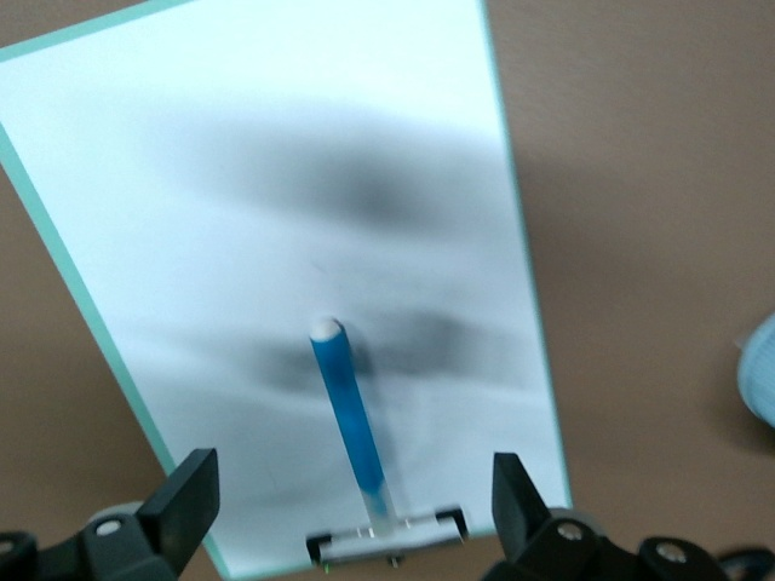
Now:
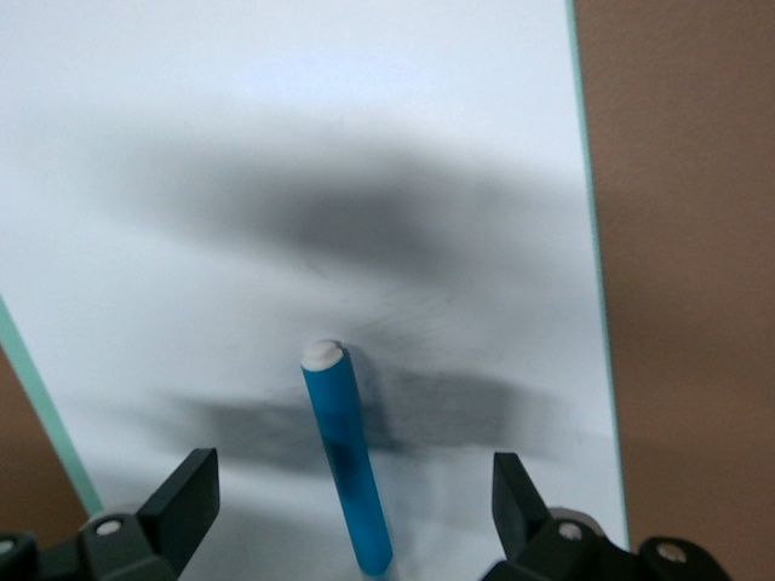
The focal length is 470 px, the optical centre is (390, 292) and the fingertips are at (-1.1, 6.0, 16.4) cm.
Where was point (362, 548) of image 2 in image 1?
[358, 468]
